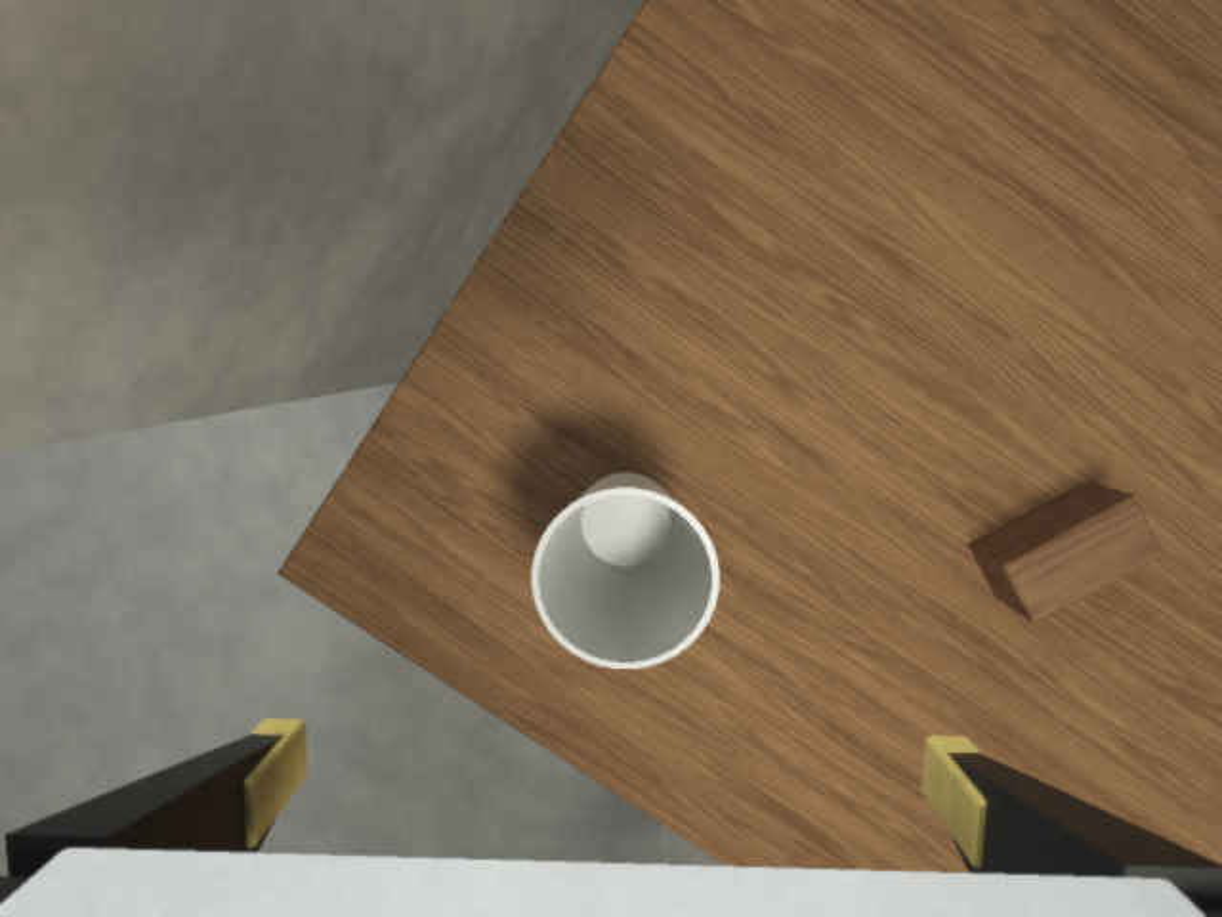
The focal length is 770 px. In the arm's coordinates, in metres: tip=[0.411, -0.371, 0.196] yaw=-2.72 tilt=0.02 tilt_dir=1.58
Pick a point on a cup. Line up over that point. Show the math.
Cup: pixel (625, 574)
Spot straight below the gripper: (623, 490)
Gap right in the picture ≈ 0.001 m
Gap up in the picture ≈ -0.063 m
Picture right, in the arm's axes = (cos(yaw), sin(yaw)) = (cos(-2.72), sin(-2.72)) = (-0.912, -0.409)
Picture up, in the arm's axes = (-sin(yaw), cos(yaw)) = (0.409, -0.912)
Move = gap right × picture right + gap up × picture up = 0.001 × (-0.912, -0.409) + (-0.063) × (0.409, -0.912) = (-0.027, 0.057) m
Goal = tip + move = (0.411, -0.371) + (-0.027, 0.057) = (0.384, -0.314) m
Distance to move = √((-0.027)² + 0.057²) = 0.063 m
Lined up already (within 0.02 m)? 0.063 ≥ 0.02, so no
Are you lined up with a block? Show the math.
Block: pixel (1066, 549)
Spot straight below the gripper: (623, 490)
Gap right in the picture ≈ 0.232 m
Gap up in the picture ≈ -0.034 m
Picture right, in the arm's axes = (cos(yaw), sin(yaw)) = (cos(-2.72), sin(-2.72)) = (-0.912, -0.409)
Picture up, in the arm's axes = (-sin(yaw), cos(yaw)) = (0.409, -0.912)
Move = gap right × picture right + gap up × picture up = 0.232 × (-0.912, -0.409) + (-0.034) × (0.409, -0.912) = (-0.225, -0.064) m
Goal = tip + move = (0.411, -0.371) + (-0.225, -0.064) = (0.186, -0.435) m
Distance to move = √((-0.225)² + (-0.064)²) = 0.234 m
Lined up (within 0.02 m)? 0.234 ≥ 0.02, so no
